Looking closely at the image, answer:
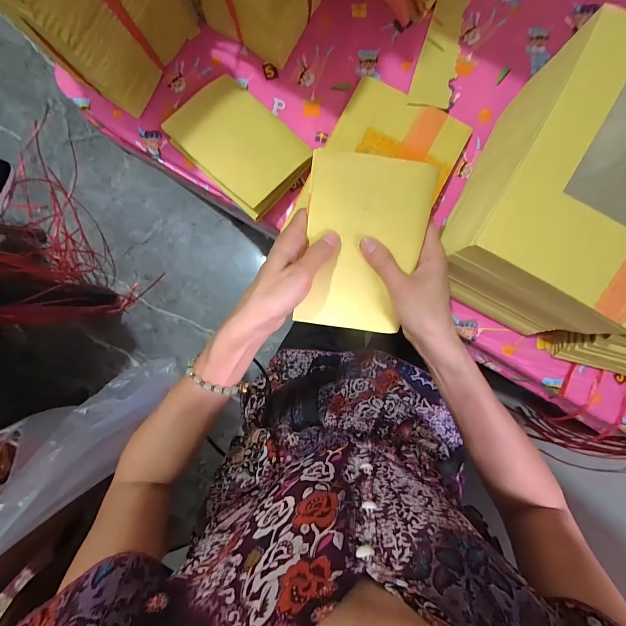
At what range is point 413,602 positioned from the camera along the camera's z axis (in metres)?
0.191

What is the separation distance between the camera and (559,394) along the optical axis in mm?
416

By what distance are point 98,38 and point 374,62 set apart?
0.325m

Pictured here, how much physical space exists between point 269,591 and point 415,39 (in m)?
0.602

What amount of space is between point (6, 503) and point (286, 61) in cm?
79.0

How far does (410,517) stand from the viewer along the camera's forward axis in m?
0.257

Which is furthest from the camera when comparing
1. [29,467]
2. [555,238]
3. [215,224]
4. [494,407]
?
[215,224]

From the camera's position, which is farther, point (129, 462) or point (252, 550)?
point (129, 462)

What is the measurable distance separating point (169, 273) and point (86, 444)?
73.4 cm

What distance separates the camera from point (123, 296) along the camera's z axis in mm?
1201

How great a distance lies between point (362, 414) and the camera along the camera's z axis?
47.2 cm

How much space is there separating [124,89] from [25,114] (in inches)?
51.29

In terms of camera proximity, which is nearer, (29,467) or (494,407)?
(494,407)

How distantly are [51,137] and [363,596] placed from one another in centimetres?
164.0

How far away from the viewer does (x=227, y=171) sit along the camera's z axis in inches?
16.20

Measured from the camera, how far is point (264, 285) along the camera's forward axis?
0.269 meters

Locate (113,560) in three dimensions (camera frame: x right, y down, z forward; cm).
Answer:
(-14.4, 17.9, 23.0)

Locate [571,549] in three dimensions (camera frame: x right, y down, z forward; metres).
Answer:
(0.223, 0.203, 0.273)

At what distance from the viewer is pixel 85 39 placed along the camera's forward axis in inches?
12.50

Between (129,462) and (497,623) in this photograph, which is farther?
(129,462)

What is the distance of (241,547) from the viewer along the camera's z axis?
0.758 ft

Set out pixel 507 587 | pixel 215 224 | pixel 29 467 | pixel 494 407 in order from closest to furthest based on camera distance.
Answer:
1. pixel 507 587
2. pixel 494 407
3. pixel 29 467
4. pixel 215 224

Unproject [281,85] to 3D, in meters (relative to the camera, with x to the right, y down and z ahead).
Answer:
(-0.042, -0.310, 0.433)
